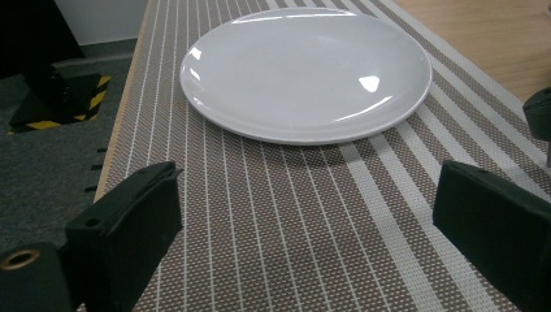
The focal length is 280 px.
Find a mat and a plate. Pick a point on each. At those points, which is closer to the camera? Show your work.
Mat: pixel (280, 220), depth ≈ 15.5 cm
Plate: pixel (306, 72), depth ≈ 24.2 cm
Compare the depths: 15.5 < 24.2
Answer: mat
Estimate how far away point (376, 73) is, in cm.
23.6
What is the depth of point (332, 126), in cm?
19.0
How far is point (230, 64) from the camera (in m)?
0.25
